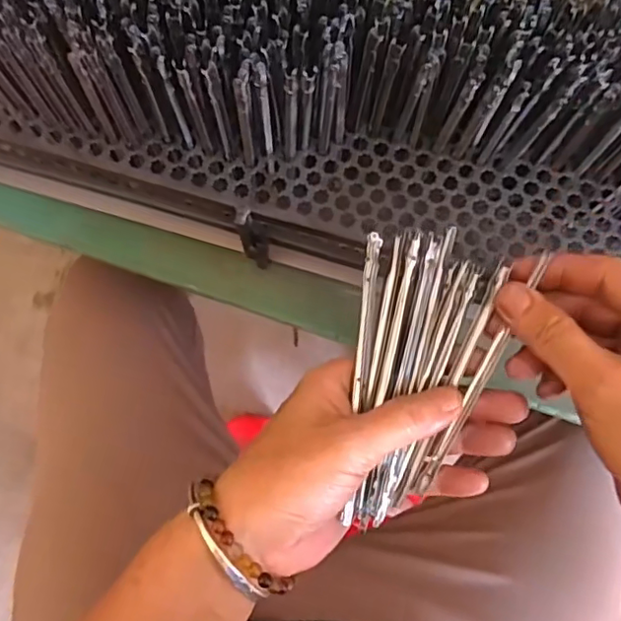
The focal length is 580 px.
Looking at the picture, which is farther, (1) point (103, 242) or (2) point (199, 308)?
(2) point (199, 308)

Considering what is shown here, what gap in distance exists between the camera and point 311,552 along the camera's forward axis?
25.8cm

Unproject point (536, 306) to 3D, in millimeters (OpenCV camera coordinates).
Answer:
(97, -2, 250)

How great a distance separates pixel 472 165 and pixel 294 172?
0.096 metres

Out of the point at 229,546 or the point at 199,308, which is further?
the point at 199,308

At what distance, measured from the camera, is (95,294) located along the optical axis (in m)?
0.501

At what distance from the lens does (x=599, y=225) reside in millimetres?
303

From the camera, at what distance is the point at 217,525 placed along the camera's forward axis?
235 mm

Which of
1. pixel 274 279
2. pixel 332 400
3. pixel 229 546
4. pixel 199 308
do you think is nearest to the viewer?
pixel 229 546

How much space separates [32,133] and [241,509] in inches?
9.04

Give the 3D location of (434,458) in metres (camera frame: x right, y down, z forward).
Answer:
(0.059, 0.070, 0.275)

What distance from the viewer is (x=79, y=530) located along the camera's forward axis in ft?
1.365

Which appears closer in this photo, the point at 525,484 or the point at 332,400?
the point at 332,400

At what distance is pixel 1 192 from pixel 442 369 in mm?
321

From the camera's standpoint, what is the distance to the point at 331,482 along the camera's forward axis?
238 millimetres

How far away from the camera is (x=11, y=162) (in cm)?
37.1

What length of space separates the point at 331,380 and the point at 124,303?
0.288m

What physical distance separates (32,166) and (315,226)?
195 mm

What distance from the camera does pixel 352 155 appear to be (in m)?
0.314

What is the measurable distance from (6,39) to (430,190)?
0.214 m

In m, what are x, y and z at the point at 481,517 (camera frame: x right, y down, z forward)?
(0.129, 0.156, 0.439)

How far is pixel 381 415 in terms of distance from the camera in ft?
0.817

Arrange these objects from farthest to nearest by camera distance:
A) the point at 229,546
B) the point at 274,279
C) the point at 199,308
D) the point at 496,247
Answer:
1. the point at 199,308
2. the point at 274,279
3. the point at 496,247
4. the point at 229,546
